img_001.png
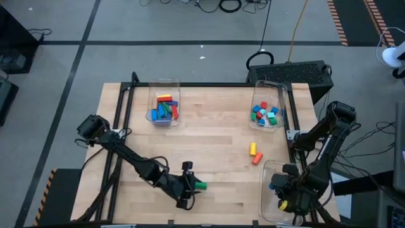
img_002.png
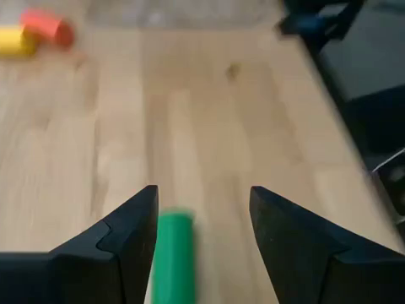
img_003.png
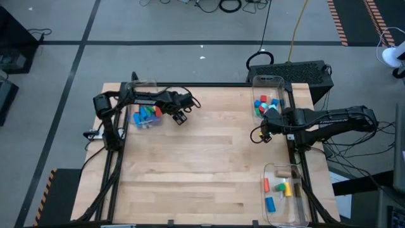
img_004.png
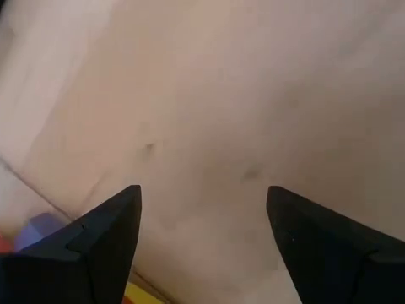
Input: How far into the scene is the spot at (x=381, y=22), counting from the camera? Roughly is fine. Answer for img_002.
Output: ~354 mm
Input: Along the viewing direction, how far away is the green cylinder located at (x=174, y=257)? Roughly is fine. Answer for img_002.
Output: ~178 mm
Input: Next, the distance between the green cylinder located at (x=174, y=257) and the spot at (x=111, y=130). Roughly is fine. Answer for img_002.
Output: ~141 mm
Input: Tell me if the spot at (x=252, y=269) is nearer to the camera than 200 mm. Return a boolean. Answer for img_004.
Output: true
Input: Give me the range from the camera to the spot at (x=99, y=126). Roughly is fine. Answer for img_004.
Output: ~139 mm
